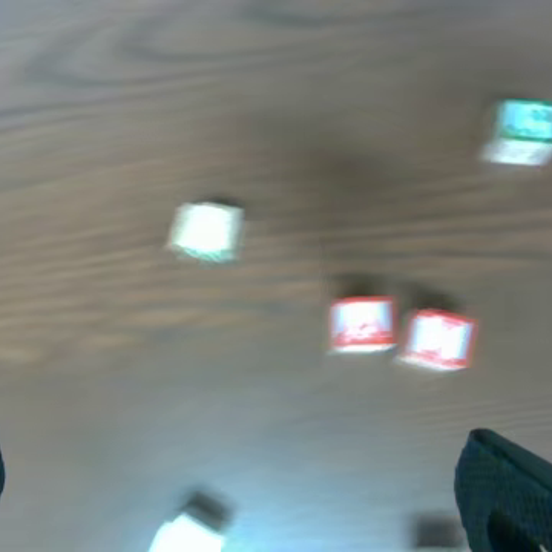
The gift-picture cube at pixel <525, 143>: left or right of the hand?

Right

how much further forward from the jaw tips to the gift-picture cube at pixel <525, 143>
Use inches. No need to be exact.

10 inches

